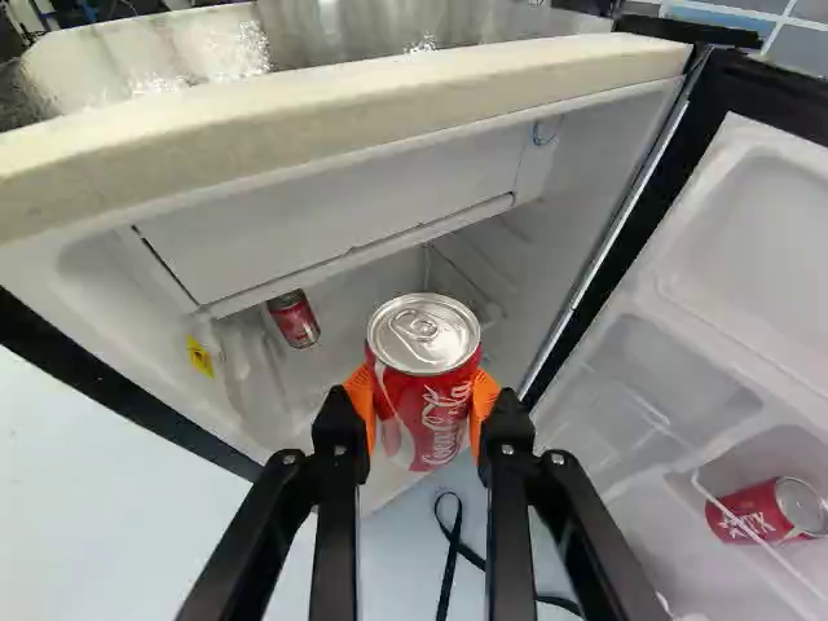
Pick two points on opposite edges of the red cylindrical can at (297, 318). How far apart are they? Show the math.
Actual size ≈ 5.3 cm
Edges: (278, 327), (311, 313)
Size in pixels = √((311 - 278)² + (327 - 313)²) = 36 px
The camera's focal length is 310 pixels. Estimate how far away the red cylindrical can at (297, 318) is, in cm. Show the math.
Depth = focal length × actual size / size in pixels = 310 × 5.3 / 36 = 45.6 cm
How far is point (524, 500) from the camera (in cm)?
10.7
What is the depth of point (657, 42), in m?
0.217
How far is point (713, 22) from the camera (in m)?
0.213
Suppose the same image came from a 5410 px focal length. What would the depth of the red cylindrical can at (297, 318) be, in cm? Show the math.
Depth = focal length × actual size / size in pixels = 5410 × 5.3 / 36 = 796.5 cm
